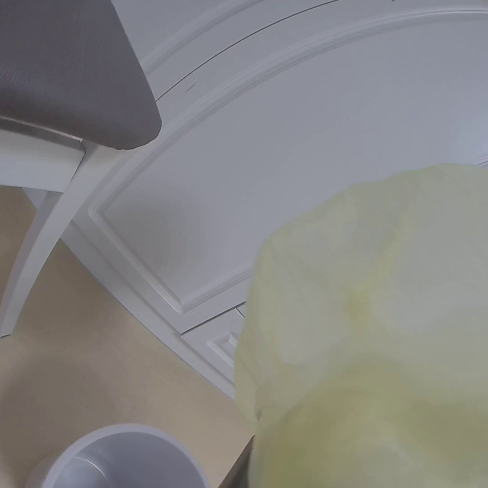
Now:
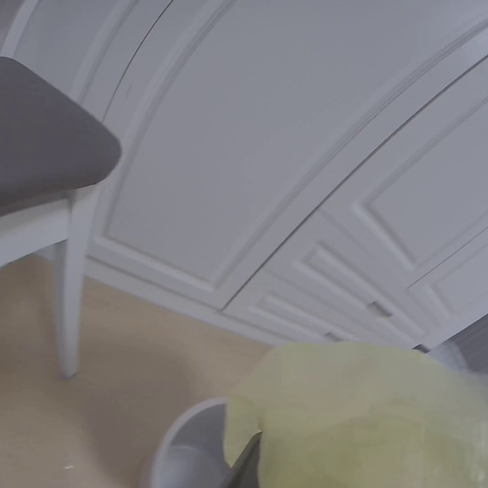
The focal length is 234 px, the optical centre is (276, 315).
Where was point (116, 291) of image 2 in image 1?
[84, 272]
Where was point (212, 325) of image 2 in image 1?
[165, 346]
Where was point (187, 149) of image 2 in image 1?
[215, 168]
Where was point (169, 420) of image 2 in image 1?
[84, 428]
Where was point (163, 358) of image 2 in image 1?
[102, 360]
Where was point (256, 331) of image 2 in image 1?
[206, 368]
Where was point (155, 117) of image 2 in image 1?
[200, 124]
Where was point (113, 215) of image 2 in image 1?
[117, 196]
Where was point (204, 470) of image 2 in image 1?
out of view
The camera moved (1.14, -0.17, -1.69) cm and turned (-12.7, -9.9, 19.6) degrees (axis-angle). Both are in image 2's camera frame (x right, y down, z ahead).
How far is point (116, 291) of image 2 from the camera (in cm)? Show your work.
Match in image 1: (84, 272)
Lens distortion: too large to triangulate
Depth ≈ 52.6 cm
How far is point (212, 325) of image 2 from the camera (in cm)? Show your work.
Match in image 1: (165, 346)
Lens distortion: too large to triangulate
Depth ≈ 68.8 cm
